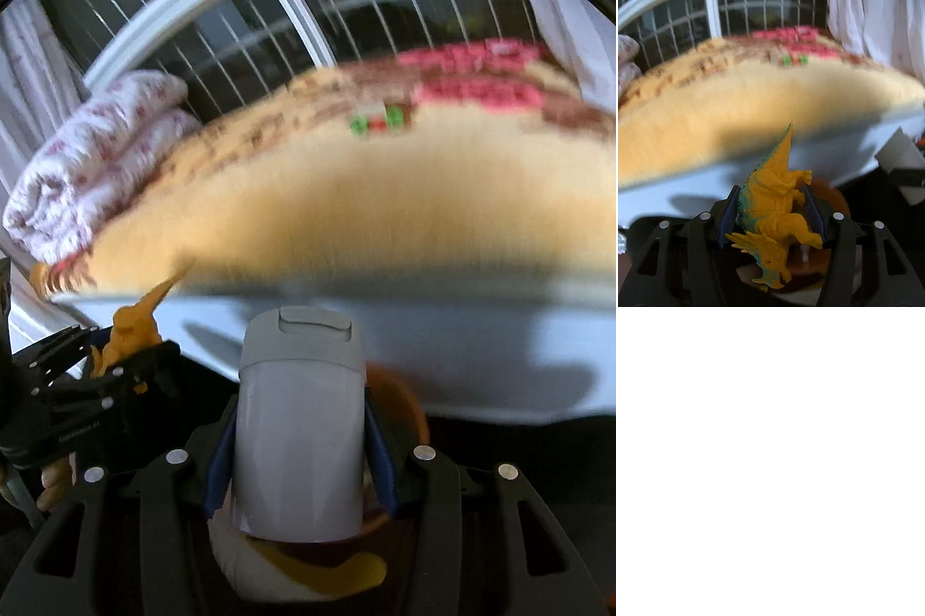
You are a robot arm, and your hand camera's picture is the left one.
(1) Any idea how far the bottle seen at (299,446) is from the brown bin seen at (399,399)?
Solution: 302 millimetres
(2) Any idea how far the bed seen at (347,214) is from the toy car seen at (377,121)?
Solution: 182 millimetres
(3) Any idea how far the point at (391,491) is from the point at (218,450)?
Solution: 53 millimetres
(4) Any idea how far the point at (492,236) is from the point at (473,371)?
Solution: 238 millimetres
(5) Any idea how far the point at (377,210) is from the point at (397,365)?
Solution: 252 millimetres
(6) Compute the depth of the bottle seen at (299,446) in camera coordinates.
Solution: 81 millimetres
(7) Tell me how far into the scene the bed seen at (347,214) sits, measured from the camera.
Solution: 172 millimetres
